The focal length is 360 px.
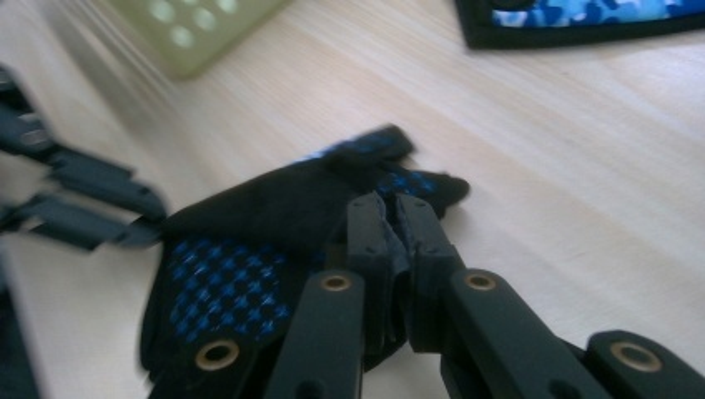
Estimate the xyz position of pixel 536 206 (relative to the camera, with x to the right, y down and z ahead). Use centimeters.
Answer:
(6.6, 0.3, 12.9)

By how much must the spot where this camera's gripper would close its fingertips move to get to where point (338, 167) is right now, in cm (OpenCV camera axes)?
(-1.3, -1.7, 0.8)

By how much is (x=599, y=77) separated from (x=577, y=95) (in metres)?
0.012

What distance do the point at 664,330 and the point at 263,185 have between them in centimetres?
13.1

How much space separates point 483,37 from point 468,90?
0.026m

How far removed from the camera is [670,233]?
0.115 metres

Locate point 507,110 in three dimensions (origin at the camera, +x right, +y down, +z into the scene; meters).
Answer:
(0.064, -0.037, 0.149)

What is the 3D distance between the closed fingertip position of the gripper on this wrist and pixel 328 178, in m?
0.023

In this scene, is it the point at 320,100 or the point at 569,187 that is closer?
the point at 569,187

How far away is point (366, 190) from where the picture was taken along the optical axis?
0.375 ft

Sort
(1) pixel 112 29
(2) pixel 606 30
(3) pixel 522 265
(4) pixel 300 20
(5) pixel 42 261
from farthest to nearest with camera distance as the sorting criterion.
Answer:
(1) pixel 112 29
(4) pixel 300 20
(5) pixel 42 261
(2) pixel 606 30
(3) pixel 522 265

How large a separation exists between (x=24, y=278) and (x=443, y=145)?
0.203 meters

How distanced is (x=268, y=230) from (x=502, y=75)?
12.0 centimetres

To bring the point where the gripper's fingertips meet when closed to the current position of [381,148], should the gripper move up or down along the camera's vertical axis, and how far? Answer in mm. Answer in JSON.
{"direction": "up", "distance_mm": 26}

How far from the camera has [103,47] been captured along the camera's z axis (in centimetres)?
24.4

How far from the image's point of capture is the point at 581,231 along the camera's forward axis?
0.122m

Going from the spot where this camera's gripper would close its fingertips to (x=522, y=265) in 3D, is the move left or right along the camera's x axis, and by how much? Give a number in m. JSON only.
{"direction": "right", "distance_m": 0.049}

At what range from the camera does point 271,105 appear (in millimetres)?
182

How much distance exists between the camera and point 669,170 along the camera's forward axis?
12.4 cm

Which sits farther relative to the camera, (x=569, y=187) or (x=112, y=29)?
(x=112, y=29)

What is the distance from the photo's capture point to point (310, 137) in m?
0.167

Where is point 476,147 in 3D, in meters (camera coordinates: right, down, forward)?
(0.050, -0.021, 0.145)

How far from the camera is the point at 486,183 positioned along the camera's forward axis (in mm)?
137

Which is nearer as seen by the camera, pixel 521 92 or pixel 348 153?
pixel 348 153

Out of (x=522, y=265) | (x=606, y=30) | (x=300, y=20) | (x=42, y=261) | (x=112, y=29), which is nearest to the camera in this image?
(x=522, y=265)

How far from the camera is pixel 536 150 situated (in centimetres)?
13.8
